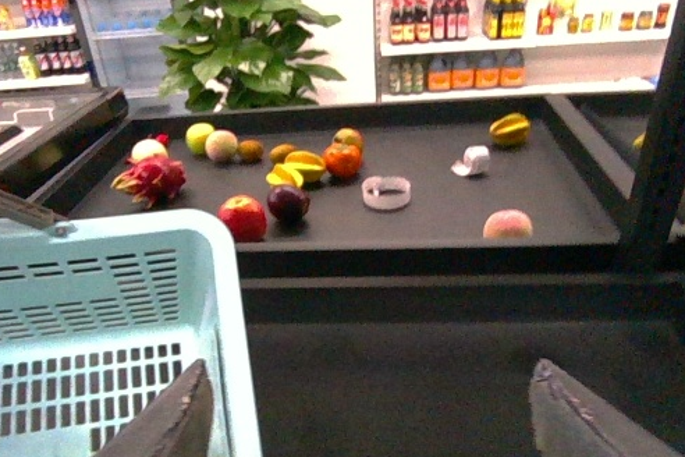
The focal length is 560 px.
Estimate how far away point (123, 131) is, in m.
1.452
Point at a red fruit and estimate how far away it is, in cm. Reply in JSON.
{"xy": [155, 179], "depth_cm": 117.9}
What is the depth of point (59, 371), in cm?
54.4
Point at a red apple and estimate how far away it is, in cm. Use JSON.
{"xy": [241, 213], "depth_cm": 101.5}
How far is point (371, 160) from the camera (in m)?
1.295
